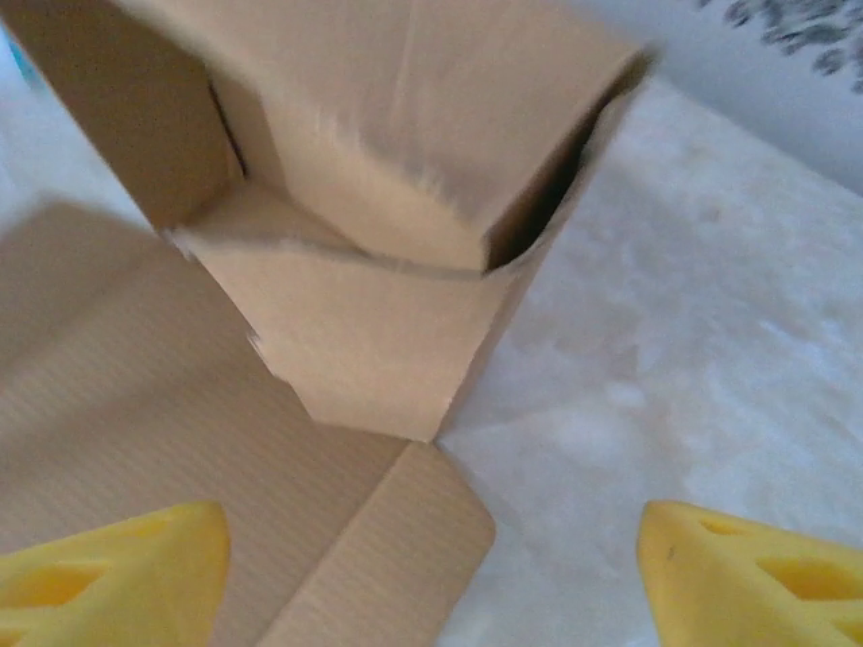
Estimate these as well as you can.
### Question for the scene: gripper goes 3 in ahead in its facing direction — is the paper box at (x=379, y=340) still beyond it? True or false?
false

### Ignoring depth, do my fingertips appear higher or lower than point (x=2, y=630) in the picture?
higher

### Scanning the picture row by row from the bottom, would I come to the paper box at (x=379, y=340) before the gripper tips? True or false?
false

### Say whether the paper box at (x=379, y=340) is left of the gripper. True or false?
true

